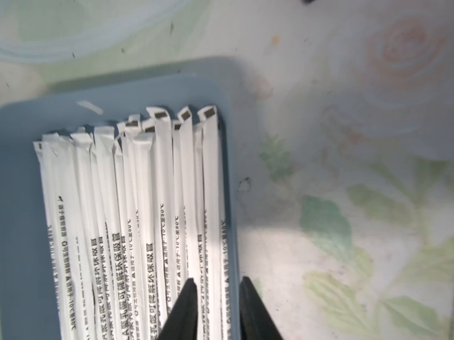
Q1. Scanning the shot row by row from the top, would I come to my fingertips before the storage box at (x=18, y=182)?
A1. no

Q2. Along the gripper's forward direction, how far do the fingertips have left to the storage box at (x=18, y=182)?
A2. about 0.074 m

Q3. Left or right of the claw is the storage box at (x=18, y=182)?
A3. left

